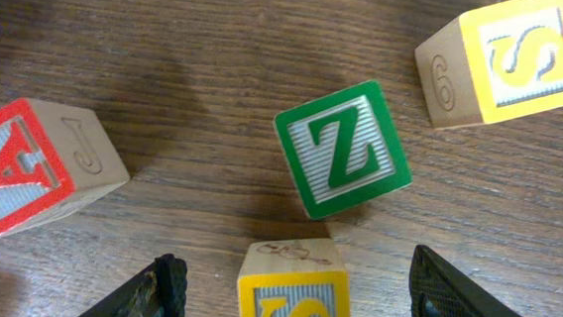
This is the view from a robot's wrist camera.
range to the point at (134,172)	122 mm
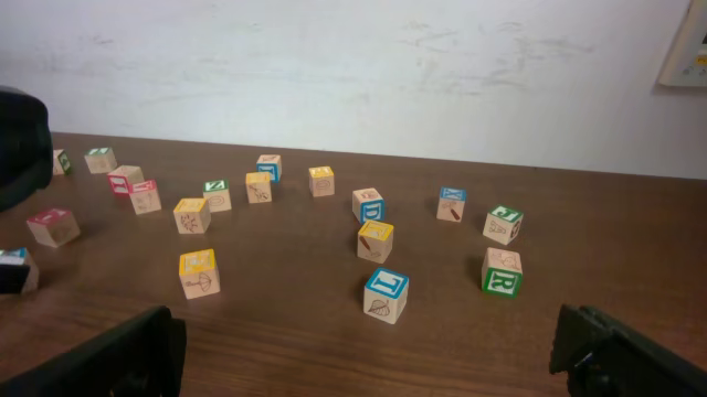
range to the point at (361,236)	368 mm
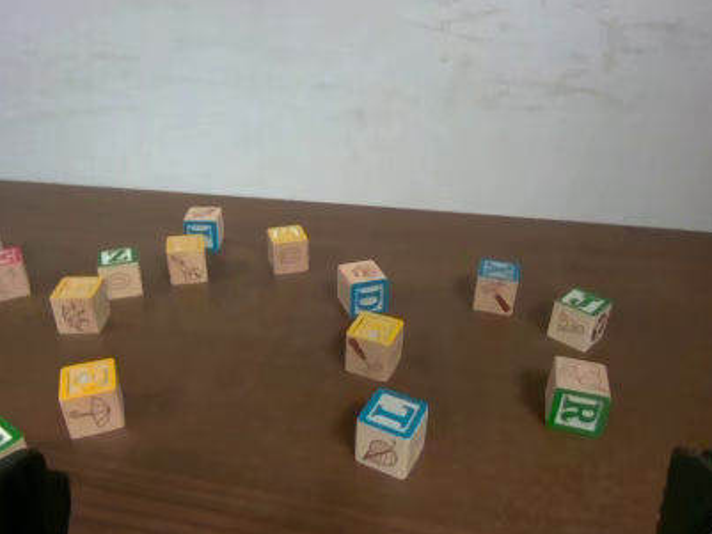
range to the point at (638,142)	568 mm
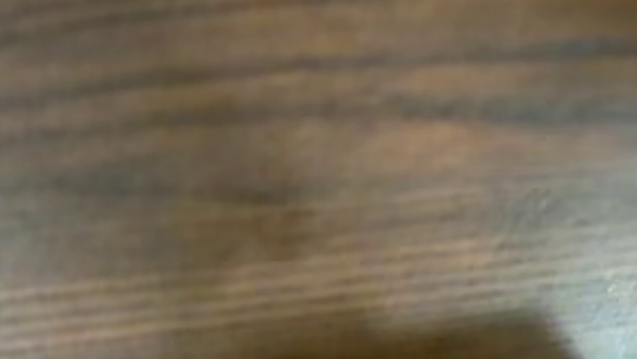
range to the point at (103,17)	103 mm
